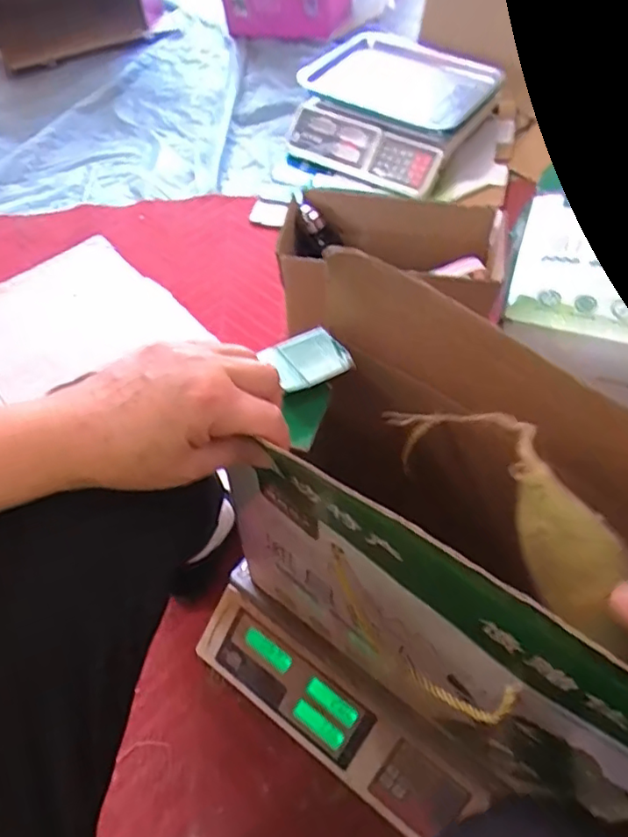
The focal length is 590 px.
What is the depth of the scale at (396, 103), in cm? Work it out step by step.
Edges: (297, 71), (475, 131)
Real span ~ 39.2 cm
Apparent span = sqrt((475 - 297)**2 + (131 - 71)**2) = 188 px
Distance from the camera = focal length * real span / apparent span = 590 * 39.2 / 188 = 123.0 cm
